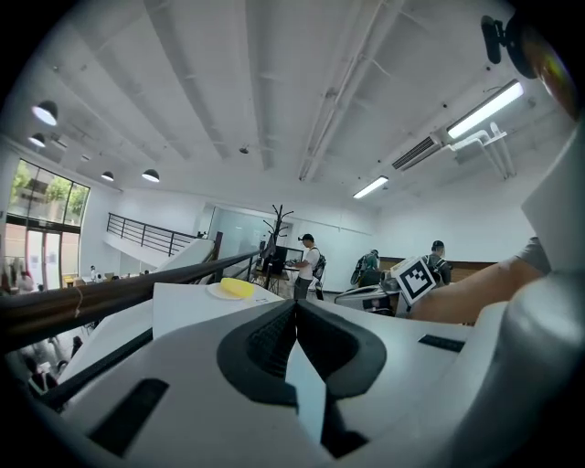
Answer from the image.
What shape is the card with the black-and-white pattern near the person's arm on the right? Square
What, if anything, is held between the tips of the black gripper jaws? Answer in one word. Nothing
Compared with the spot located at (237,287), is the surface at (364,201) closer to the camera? no
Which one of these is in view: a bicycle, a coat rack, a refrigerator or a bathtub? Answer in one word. Rack
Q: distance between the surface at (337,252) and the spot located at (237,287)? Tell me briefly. Roughly 13.1 ft in a straight line.
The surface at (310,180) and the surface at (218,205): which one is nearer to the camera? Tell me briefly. Should be the surface at (310,180).
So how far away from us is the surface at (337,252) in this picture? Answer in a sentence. It's 13.5 ft away.
